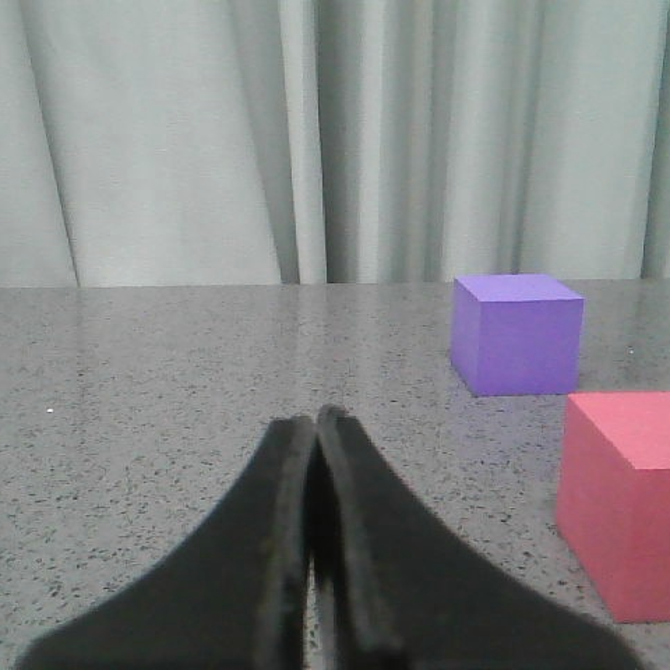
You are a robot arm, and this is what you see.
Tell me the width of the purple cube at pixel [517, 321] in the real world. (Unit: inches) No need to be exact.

3 inches

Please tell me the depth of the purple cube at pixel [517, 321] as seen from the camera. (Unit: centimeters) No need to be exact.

40 centimeters

